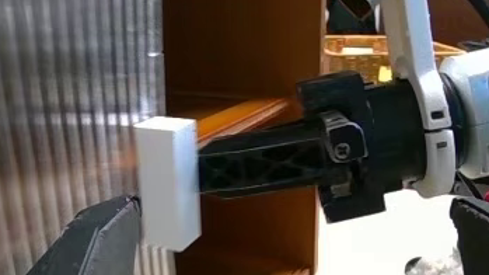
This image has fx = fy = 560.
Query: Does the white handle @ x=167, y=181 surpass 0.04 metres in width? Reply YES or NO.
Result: NO.
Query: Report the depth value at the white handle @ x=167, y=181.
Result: 0.213 metres or so.
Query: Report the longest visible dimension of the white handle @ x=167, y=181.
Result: Somewhere around 0.053 metres.
